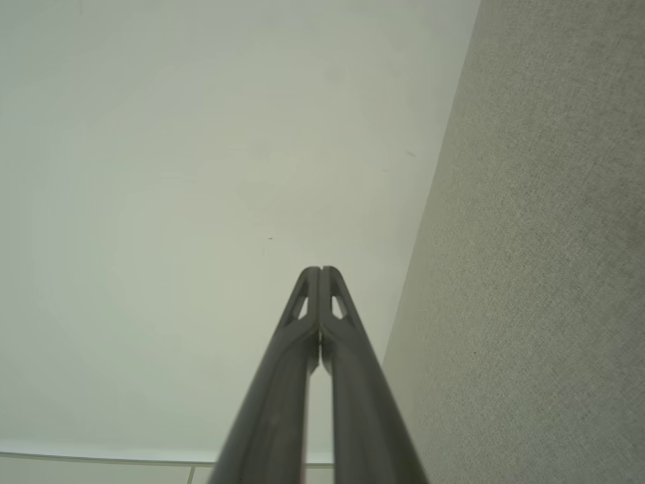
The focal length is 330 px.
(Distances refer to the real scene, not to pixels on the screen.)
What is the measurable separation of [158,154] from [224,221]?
0.442 feet

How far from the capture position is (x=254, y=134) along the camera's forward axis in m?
0.500

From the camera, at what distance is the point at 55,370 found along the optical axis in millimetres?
638

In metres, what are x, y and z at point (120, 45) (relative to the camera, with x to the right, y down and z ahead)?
(-0.269, -0.261, 0.454)

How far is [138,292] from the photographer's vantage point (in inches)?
23.27

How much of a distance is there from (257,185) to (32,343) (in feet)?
1.788

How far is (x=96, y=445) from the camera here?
2.348 ft

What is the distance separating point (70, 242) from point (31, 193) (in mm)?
91

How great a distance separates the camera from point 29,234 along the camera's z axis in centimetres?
54.4

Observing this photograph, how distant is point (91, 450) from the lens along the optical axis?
0.715 m

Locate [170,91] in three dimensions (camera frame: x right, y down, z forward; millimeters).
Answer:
(-212, -211, 477)

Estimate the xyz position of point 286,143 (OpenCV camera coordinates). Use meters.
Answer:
(-0.054, -0.147, 0.505)

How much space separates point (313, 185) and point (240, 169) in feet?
0.372

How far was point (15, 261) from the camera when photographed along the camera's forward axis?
0.559 m

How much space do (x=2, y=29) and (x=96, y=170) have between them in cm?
20.5

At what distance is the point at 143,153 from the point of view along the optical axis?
50.7 centimetres

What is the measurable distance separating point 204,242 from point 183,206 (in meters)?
0.067

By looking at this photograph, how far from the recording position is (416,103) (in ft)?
1.605
